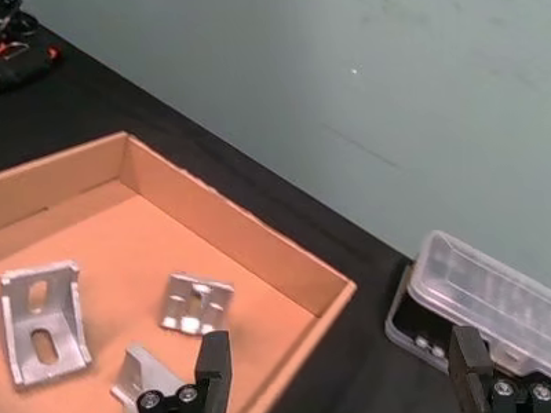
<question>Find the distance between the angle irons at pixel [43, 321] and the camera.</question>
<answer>Around 292 mm.</answer>
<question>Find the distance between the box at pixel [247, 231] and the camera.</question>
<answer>Around 376 mm.</answer>
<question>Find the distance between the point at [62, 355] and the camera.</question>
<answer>Around 281 mm.</answer>
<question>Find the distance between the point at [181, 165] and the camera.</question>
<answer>Around 462 mm.</answer>
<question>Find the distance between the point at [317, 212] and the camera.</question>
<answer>Around 479 mm.</answer>
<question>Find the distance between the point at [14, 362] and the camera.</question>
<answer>Around 263 mm.</answer>
